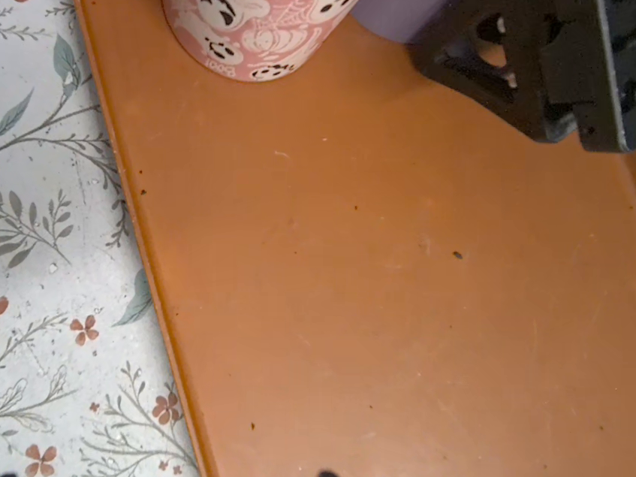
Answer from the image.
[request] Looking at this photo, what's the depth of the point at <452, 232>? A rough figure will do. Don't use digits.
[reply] Eleven inches.
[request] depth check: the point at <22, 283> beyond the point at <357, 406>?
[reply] No.
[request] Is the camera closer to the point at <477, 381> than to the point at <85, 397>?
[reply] No.
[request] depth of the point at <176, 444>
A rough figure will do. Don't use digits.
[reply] Nine inches.
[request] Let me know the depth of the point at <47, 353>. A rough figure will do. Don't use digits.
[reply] Eight inches.
